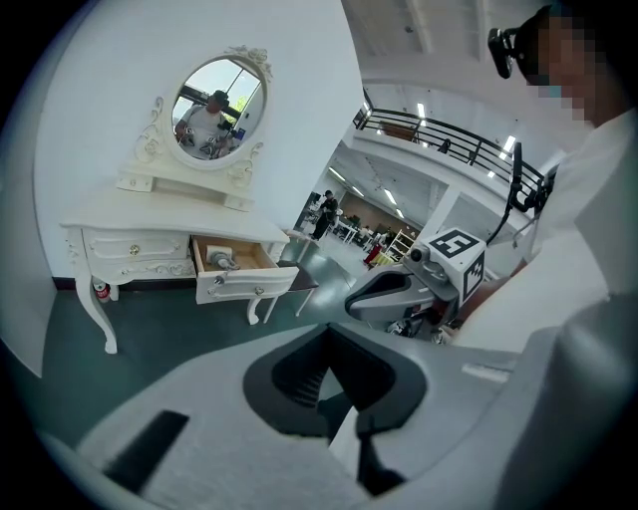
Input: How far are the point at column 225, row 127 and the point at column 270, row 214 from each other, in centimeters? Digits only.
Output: 69.3
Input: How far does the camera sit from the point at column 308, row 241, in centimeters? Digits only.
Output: 146.2
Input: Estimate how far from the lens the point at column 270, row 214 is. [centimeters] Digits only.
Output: 117.2
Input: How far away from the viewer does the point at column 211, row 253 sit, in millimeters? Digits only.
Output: 519
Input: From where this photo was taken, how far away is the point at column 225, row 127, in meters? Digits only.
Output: 0.617
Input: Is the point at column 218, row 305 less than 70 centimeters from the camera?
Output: No
